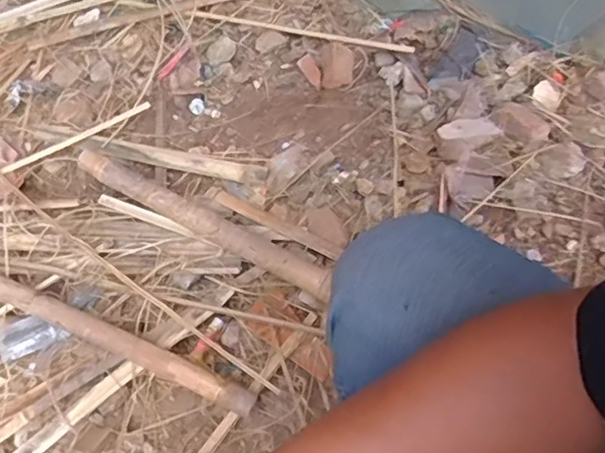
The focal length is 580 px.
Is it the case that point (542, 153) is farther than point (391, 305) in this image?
Yes

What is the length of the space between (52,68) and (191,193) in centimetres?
38.8

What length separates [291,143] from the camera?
3.329ft

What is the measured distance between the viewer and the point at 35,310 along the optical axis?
0.81 metres

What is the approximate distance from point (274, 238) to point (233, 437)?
293 millimetres

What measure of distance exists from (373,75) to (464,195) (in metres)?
0.33

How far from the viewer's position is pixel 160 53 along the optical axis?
3.596ft

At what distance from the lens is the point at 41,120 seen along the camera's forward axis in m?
1.02

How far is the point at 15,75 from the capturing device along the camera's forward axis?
3.515 feet

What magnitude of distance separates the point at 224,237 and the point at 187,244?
0.07 metres

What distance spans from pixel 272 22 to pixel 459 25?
1.142ft

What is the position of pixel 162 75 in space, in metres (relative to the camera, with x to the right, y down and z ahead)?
(-0.269, -0.290, 1.091)

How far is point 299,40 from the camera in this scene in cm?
108.9

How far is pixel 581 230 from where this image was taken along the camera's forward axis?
2.951ft

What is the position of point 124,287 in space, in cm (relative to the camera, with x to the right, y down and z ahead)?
(-26.7, 9.0, 84.7)

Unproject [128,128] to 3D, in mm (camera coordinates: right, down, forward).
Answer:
(-317, -178, 1032)

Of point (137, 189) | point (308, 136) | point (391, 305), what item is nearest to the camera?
point (391, 305)

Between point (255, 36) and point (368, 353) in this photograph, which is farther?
point (255, 36)

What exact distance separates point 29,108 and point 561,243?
0.93 m

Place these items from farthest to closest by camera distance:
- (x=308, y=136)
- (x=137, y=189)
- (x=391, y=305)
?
(x=308, y=136) → (x=137, y=189) → (x=391, y=305)

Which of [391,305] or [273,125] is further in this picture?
[273,125]

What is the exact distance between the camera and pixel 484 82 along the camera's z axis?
3.386 feet

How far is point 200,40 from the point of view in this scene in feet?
3.62
